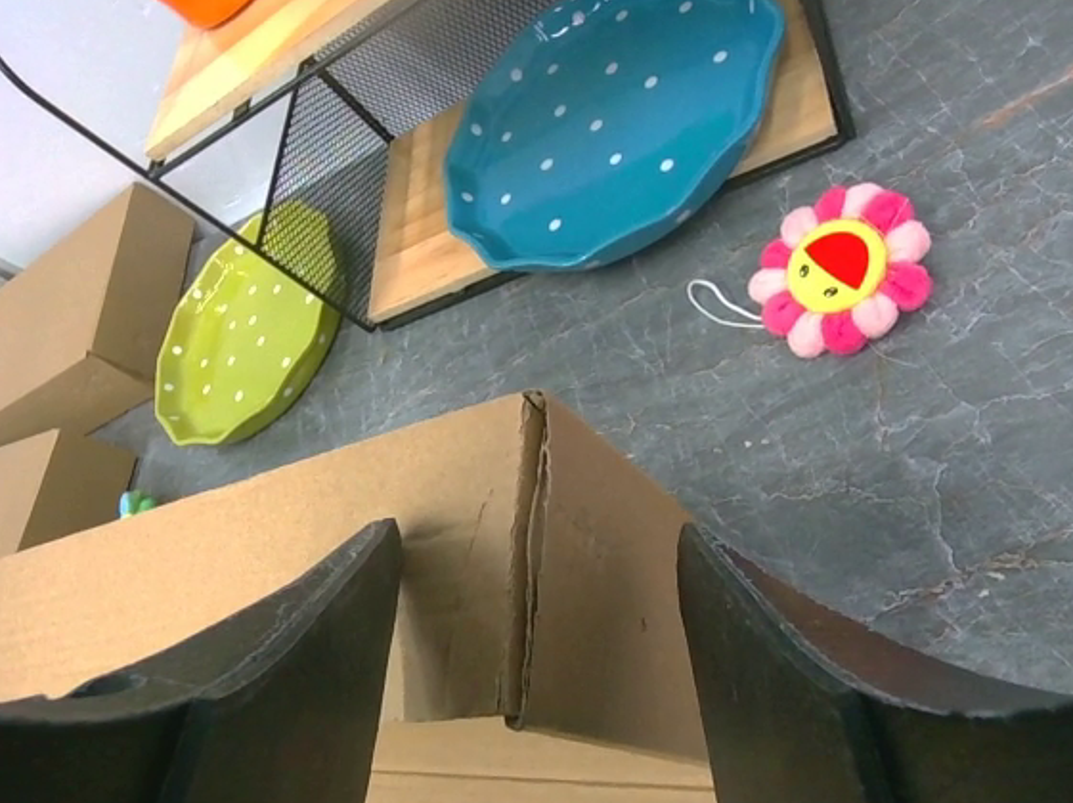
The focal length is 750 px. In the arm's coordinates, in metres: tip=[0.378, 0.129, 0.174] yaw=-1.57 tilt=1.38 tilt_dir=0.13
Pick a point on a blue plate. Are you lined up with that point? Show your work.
Blue plate: pixel (620, 108)
Spot straight below the gripper: (541, 540)
Error right in the picture ~ -0.034 m, after correcting for the viewing angle (in raw pixels, the point is right of the landing spot)
Error up in the picture ~ 0.285 m
Picture right, in the arm's axes = (cos(yaw), sin(yaw)) = (cos(-1.57), sin(-1.57)) = (0.001, -1.000)
Picture up, in the arm's axes = (-sin(yaw), cos(yaw)) = (1.000, 0.001)
Move = error right * picture right + error up * picture up = -0.034 * (0.001, -1.000) + 0.285 * (1.000, 0.001) = (0.285, 0.034) m
Goal = tip + move = (0.378, 0.129) + (0.285, 0.034) = (0.663, 0.163) m
Distance to move = sqrt(0.285**2 + 0.034**2) = 0.287 m
Lined up (within 0.02 m)? 0.287 >= 0.02, so no
